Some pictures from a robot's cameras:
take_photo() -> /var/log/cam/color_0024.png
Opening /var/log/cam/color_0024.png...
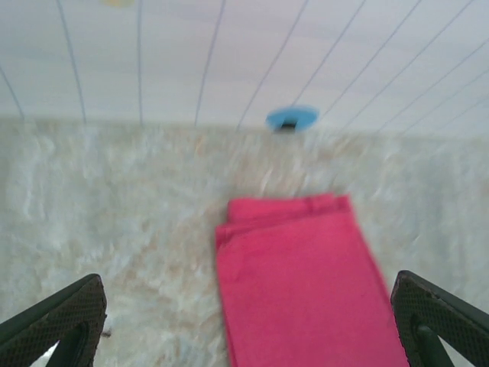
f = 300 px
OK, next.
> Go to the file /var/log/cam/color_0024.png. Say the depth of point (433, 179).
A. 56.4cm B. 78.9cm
A. 56.4cm
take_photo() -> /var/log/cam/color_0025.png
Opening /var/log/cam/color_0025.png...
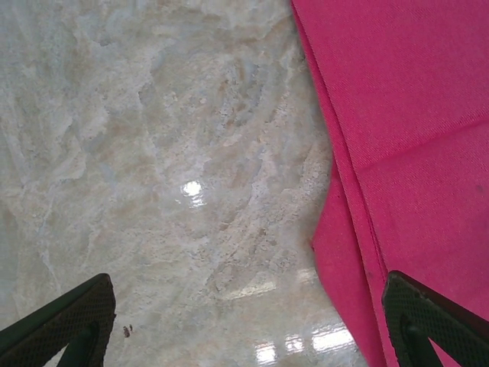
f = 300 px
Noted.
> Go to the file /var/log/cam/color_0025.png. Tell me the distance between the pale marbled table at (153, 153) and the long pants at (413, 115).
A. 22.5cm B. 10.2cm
A. 22.5cm
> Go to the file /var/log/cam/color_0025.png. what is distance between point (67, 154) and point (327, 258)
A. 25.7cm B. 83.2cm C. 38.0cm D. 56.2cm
A. 25.7cm
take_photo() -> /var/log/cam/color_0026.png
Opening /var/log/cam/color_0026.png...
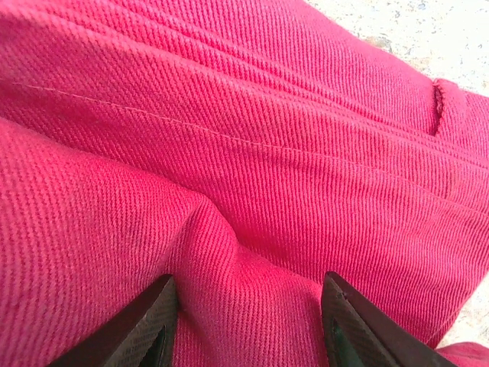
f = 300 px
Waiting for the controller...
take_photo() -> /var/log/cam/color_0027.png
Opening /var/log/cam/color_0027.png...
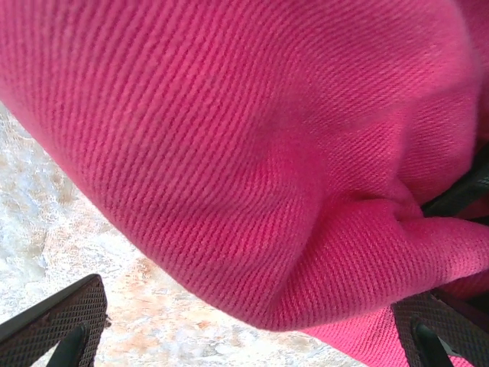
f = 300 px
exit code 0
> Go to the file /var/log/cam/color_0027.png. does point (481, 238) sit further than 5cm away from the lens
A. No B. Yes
B. Yes
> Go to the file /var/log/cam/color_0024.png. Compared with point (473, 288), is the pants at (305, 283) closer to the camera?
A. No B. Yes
B. Yes
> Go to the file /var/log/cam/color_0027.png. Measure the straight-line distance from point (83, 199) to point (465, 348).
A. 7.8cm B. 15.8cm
B. 15.8cm
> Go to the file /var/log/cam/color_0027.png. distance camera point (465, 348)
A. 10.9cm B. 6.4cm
B. 6.4cm
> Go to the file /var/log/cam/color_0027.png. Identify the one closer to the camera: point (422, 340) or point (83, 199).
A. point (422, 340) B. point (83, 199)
A. point (422, 340)
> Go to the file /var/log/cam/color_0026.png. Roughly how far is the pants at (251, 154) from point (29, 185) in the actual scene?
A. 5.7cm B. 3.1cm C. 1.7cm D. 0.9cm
A. 5.7cm
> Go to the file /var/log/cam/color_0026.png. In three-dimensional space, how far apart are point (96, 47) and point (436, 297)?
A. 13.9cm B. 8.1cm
A. 13.9cm
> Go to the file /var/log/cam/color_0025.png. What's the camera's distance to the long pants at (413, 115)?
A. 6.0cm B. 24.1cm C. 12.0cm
B. 24.1cm
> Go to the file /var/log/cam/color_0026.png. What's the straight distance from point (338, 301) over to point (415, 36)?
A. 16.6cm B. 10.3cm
B. 10.3cm
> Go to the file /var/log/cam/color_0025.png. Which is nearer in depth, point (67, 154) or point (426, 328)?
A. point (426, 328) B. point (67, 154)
A. point (426, 328)
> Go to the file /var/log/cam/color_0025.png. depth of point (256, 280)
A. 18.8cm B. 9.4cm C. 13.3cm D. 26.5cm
D. 26.5cm
